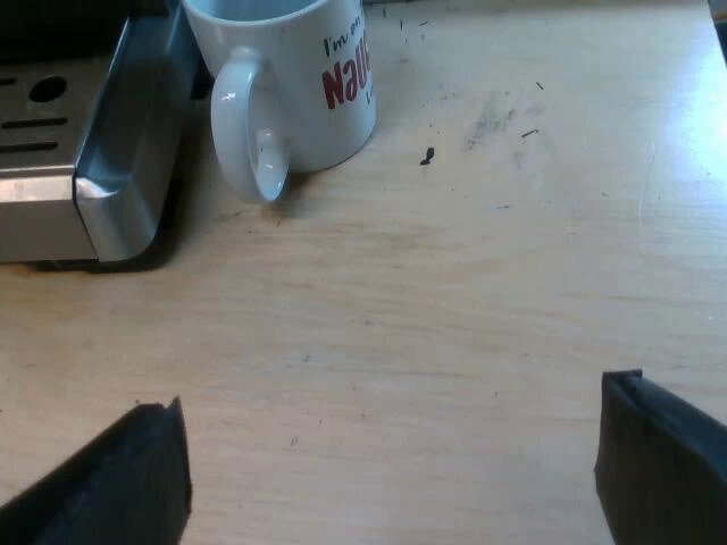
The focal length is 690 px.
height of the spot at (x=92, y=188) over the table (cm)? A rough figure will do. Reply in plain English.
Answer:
Its height is 6 centimetres.
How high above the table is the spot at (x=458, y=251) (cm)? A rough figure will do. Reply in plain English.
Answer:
It's 0 centimetres up.
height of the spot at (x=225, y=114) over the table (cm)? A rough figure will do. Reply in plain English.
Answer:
Its height is 8 centimetres.
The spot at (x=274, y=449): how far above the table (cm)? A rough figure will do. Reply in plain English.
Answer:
Its height is 0 centimetres.
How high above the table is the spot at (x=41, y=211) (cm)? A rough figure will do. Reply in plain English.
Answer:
Its height is 5 centimetres.
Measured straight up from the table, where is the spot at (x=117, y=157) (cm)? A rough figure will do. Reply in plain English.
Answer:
It's 5 centimetres up.
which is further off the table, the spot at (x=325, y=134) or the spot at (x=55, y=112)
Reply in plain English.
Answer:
The spot at (x=55, y=112) is higher.
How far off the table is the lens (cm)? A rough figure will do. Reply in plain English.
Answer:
It's 28 centimetres up.
